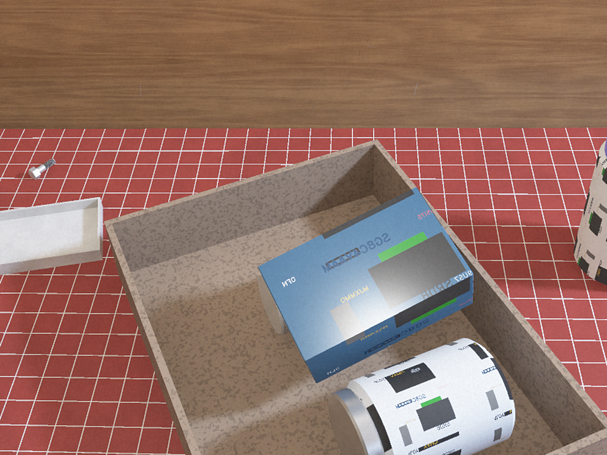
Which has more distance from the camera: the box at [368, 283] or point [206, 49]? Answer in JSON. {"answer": "point [206, 49]"}
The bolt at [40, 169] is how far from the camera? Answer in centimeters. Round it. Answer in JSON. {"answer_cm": 99}
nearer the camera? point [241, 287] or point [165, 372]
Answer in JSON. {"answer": "point [165, 372]"}
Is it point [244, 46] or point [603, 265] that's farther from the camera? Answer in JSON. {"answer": "point [244, 46]"}
